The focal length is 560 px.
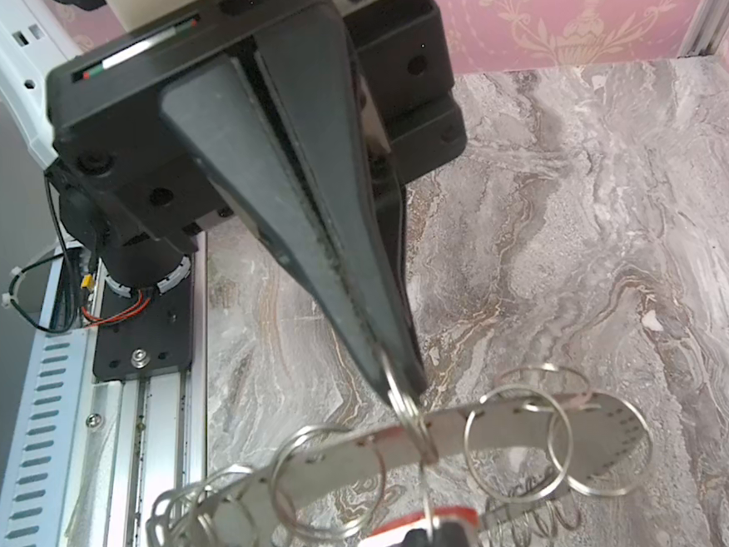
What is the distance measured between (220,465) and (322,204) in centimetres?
34.8

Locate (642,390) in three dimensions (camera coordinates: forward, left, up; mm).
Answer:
(452, -235, -92)

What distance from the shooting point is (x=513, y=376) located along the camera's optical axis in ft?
1.513

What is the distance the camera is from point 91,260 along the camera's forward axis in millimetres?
522

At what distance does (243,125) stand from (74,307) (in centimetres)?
43.5

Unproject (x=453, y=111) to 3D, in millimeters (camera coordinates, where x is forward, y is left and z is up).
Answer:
(171, -29, 48)

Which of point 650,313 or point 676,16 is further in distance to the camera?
point 676,16

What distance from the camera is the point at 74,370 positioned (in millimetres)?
472

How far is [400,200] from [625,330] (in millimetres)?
398

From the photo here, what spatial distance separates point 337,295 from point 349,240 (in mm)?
11

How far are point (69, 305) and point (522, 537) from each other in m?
0.399

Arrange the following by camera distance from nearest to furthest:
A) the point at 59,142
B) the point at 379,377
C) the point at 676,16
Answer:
the point at 379,377
the point at 59,142
the point at 676,16

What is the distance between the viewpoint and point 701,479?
0.410 metres

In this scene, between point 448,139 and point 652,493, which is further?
point 652,493

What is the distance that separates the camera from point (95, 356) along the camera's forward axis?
18.58 inches

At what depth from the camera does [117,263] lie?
18.72 inches

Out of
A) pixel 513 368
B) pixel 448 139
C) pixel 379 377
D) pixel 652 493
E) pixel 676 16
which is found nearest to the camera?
pixel 379 377

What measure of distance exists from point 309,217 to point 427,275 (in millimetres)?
409

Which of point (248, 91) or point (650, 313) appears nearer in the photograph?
point (248, 91)

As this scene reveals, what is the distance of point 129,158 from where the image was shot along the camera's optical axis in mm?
144

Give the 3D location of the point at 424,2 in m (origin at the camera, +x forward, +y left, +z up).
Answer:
(0.154, -0.018, 0.072)

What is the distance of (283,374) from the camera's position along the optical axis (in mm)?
466

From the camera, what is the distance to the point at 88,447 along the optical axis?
0.435 m
